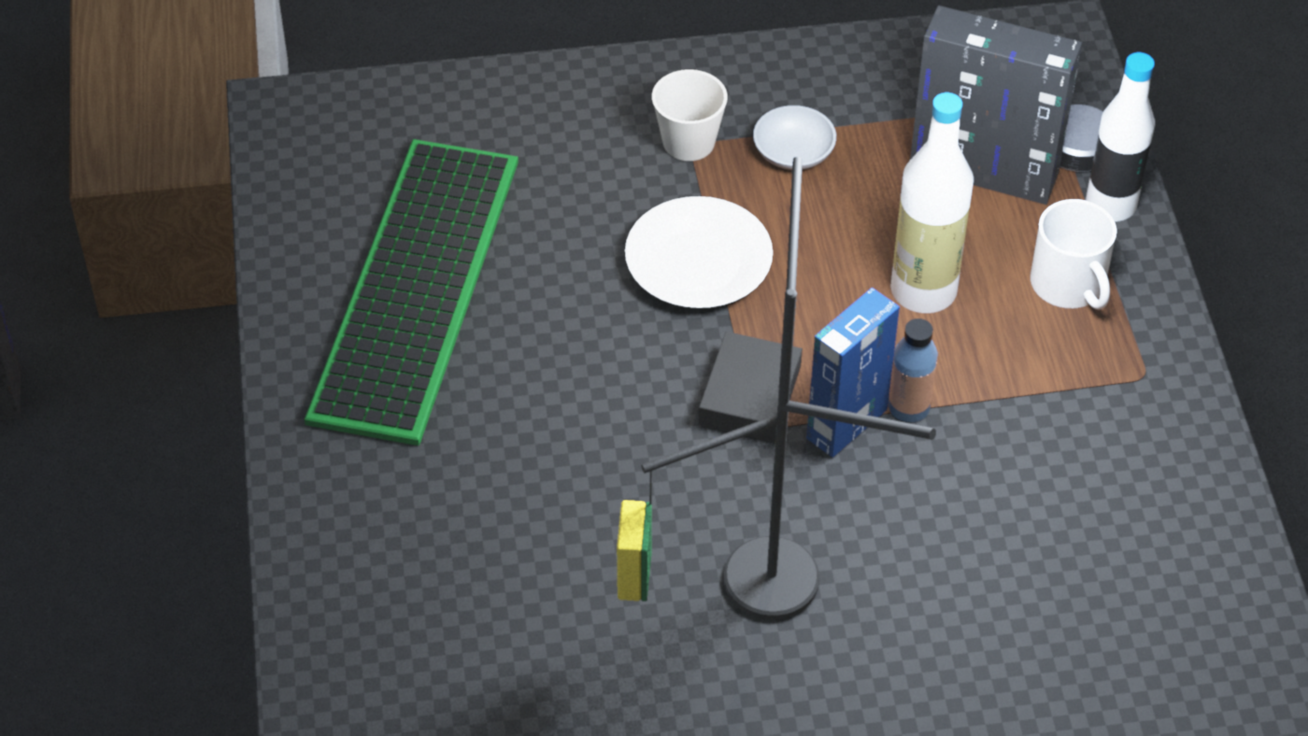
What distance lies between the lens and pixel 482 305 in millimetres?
3004

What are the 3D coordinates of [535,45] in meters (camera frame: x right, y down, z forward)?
(-0.204, -0.557, 4.538)

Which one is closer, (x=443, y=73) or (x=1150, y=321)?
(x=1150, y=321)

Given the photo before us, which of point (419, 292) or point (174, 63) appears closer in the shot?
point (419, 292)

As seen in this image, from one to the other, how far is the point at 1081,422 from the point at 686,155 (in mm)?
583

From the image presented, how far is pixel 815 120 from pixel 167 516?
1.29 metres

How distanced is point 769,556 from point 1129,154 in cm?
66.7

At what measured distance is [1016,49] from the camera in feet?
9.69

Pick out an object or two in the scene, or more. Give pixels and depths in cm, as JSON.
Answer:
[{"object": "bottle", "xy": [1124, 143], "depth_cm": 298.7}]

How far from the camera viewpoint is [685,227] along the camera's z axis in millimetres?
3069

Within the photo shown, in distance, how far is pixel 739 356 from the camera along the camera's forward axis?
9.562ft

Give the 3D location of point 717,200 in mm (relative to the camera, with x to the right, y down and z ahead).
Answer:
(74, -196, 3076)

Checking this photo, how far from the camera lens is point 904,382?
2848 millimetres

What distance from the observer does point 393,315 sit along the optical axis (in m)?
2.97

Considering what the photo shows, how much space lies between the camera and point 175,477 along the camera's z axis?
395.8cm

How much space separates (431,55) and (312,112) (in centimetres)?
134.6

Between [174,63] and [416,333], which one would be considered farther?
[174,63]

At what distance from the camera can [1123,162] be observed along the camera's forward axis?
3011mm
